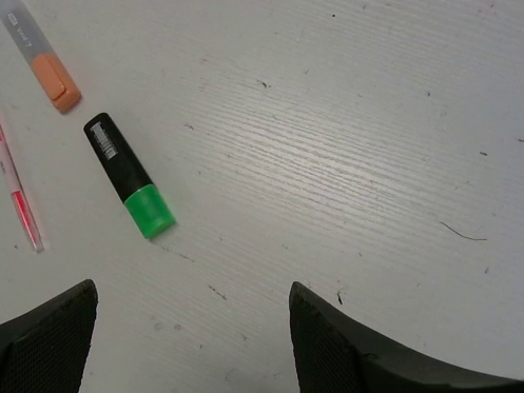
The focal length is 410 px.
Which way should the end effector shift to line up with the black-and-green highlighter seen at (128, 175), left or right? Left
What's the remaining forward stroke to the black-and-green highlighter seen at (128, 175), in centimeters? 15.0 cm
